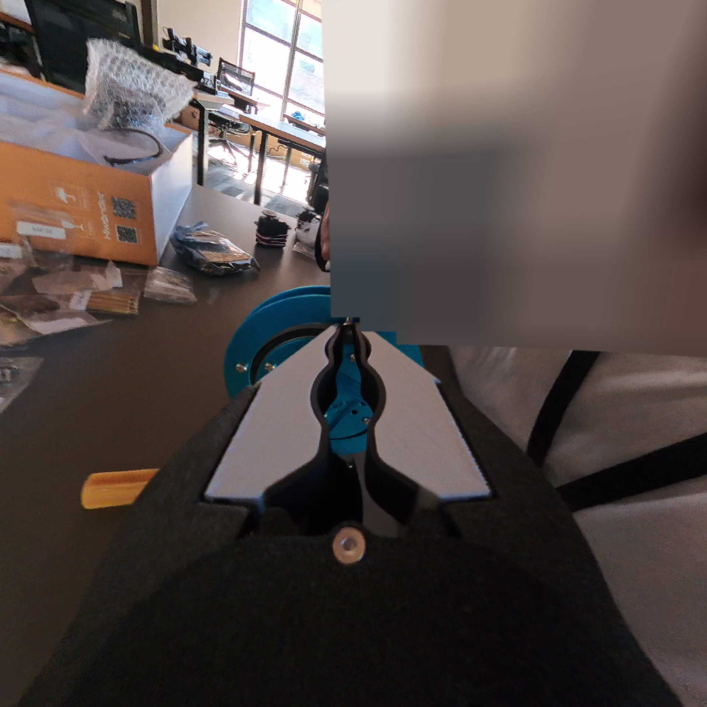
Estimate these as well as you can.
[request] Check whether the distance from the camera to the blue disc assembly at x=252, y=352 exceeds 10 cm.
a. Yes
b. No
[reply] a
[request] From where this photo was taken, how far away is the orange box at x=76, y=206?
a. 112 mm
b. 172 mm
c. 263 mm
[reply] c
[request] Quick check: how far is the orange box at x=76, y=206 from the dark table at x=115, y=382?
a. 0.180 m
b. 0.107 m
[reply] a
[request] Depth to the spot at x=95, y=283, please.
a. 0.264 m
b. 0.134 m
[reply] a
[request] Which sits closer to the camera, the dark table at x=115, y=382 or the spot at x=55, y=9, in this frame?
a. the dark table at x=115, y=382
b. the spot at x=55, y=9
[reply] a
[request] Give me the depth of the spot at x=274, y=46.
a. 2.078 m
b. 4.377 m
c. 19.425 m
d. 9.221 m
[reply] b
